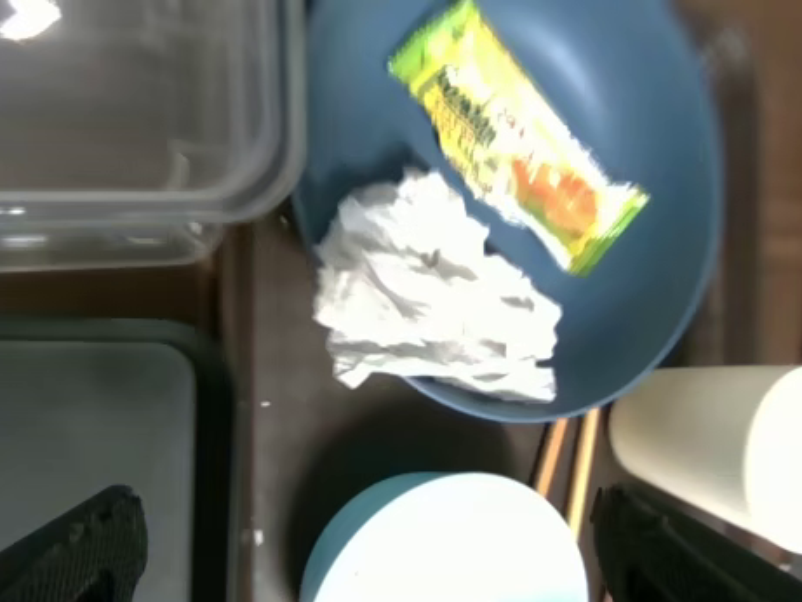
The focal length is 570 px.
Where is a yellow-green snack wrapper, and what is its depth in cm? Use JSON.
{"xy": [526, 166], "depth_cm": 25.5}
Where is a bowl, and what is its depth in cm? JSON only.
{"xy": [602, 53], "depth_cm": 25.9}
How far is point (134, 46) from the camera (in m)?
0.208
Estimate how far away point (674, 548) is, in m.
0.072
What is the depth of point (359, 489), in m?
0.244
